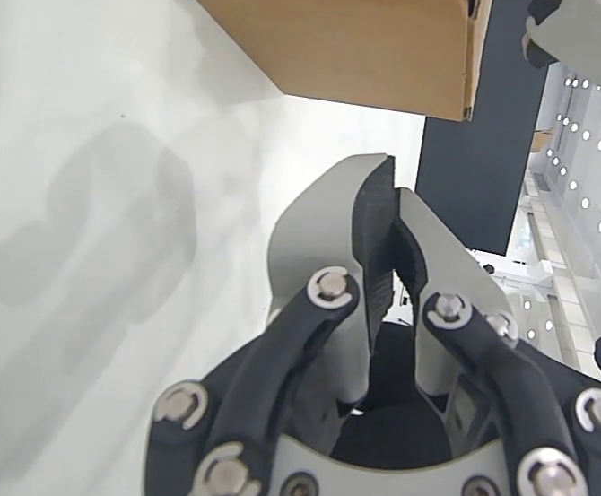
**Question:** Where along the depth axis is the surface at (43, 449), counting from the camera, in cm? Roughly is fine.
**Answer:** I'd estimate 12cm.

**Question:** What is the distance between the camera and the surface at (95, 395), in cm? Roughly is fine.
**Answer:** I'd estimate 13cm.

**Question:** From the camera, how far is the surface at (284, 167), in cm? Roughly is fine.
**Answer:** That's 21cm.

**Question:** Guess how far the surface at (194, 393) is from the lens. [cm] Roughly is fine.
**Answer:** It's about 8cm away.

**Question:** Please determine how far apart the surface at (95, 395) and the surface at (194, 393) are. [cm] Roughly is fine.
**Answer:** About 6cm.

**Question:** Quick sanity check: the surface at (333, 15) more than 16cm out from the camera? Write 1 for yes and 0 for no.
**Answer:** 0

